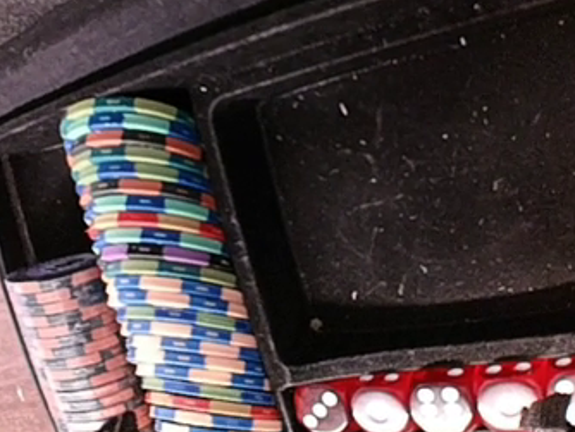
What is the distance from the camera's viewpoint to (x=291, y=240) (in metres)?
0.15

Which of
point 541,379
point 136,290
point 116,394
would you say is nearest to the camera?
point 541,379

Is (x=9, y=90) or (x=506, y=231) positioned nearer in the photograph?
(x=506, y=231)

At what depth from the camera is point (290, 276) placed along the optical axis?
0.15 meters

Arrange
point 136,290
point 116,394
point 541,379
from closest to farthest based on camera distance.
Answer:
point 541,379, point 136,290, point 116,394

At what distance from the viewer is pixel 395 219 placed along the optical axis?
13.9 centimetres

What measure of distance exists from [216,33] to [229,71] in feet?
0.04

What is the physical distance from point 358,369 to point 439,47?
3.09 inches

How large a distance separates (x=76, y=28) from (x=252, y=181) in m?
0.06

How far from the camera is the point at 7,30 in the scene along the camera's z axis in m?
0.14

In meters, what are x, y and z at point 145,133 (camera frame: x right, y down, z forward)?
(-0.033, -0.019, 0.131)

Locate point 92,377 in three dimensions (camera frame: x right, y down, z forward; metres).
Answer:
(-0.056, 0.048, 0.159)

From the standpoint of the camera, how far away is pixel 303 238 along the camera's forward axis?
0.15 metres

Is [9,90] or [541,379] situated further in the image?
[9,90]

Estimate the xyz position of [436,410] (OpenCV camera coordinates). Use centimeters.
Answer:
(3.4, 4.6, 12.9)

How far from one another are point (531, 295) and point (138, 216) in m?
0.09

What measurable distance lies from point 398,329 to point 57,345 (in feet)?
0.31

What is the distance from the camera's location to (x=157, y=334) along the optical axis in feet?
0.46

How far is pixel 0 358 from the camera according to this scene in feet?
0.87

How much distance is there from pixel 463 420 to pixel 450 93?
0.07 metres

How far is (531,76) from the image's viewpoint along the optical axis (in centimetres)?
11.5

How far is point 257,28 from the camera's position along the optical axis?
10.5 centimetres
